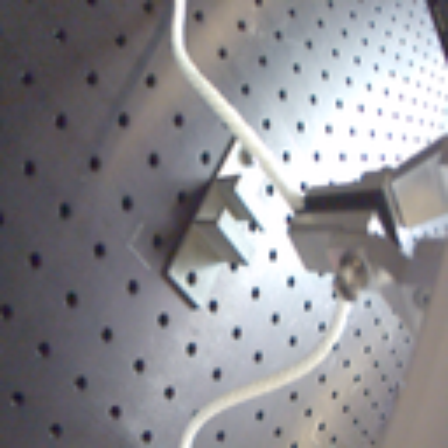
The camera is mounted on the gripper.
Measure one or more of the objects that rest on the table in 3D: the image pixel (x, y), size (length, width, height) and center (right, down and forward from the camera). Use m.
metal bracket: [218, 236]; [0.079, 0.040, 0.030]; [0.006, 0.002, 0.220] m

